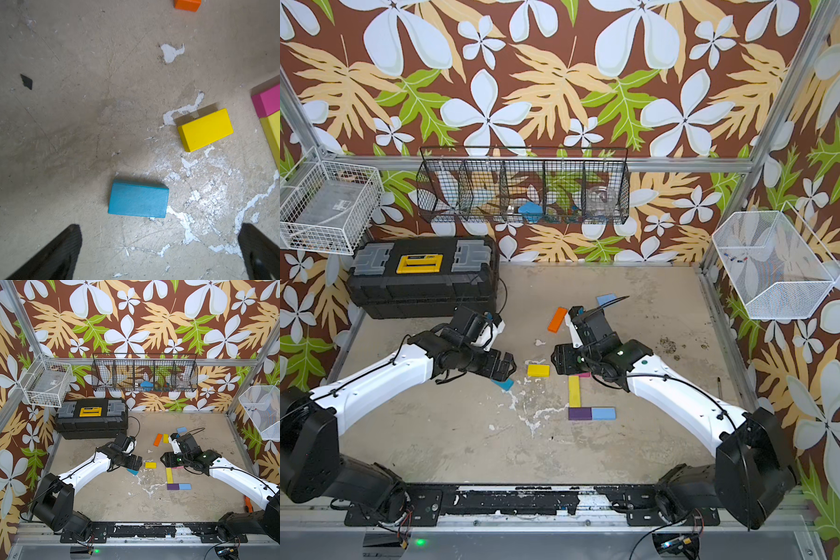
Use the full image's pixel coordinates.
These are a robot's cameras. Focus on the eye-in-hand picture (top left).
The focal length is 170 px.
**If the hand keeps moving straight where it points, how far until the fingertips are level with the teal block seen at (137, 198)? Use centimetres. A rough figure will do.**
Roughly 6 centimetres.

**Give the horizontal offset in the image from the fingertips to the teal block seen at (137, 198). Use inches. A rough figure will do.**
It's 1 inch to the left.

